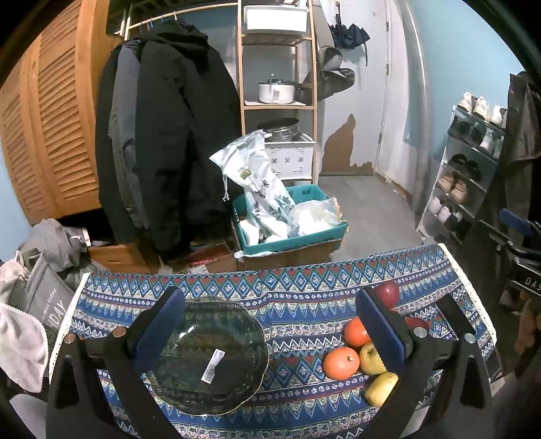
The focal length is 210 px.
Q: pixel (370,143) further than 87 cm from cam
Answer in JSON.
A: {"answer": true}
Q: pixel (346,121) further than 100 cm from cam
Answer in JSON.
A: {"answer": true}
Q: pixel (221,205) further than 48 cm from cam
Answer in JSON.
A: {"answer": true}
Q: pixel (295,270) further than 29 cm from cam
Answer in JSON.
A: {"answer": true}
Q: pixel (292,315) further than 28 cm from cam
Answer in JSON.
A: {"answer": true}
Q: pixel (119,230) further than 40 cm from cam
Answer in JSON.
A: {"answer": true}
